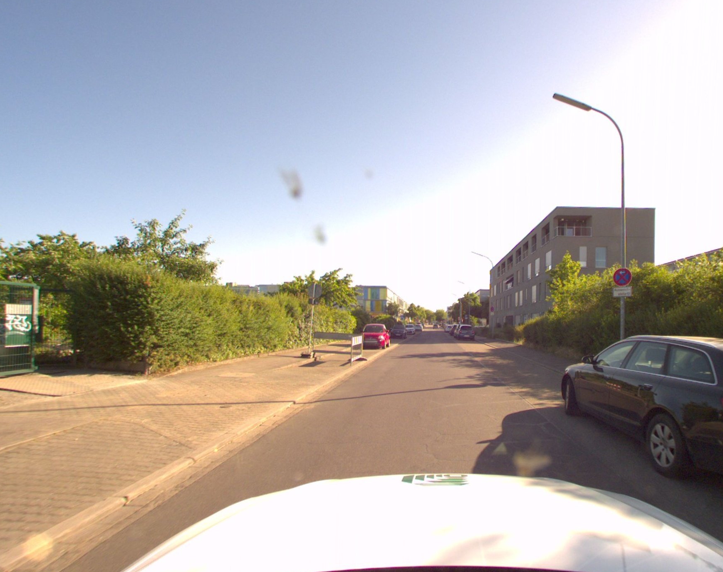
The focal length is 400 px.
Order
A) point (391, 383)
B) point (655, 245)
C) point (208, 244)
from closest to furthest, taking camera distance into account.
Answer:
point (391, 383)
point (208, 244)
point (655, 245)

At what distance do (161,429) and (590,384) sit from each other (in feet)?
20.2

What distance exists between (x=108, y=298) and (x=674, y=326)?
1381 cm

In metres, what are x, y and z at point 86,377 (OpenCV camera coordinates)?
(-5.83, 2.02, 9.79)

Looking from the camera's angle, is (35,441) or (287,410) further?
(287,410)

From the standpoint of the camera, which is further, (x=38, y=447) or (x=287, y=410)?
(x=287, y=410)

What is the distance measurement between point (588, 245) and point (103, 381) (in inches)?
1843

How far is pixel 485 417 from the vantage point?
618 centimetres

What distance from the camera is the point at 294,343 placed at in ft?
66.0

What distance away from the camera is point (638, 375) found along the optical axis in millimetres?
4284

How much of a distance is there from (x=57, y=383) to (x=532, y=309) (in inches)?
2195

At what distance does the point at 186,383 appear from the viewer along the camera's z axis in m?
9.57

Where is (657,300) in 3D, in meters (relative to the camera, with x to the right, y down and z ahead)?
(9.91, 0.42, 12.03)

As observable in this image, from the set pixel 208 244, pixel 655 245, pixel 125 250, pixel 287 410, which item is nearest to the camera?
pixel 287 410

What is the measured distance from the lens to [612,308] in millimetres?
13938

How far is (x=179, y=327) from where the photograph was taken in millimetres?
11442

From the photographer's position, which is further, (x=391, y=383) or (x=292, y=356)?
(x=292, y=356)

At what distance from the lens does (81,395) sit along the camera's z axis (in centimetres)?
809

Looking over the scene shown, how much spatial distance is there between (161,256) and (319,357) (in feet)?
21.3

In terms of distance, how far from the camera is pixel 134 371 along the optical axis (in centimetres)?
1058

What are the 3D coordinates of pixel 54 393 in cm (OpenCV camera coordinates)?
(-538, 195, 815)

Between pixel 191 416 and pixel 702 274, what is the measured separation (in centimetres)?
1374

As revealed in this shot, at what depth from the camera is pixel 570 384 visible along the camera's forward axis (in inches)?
248
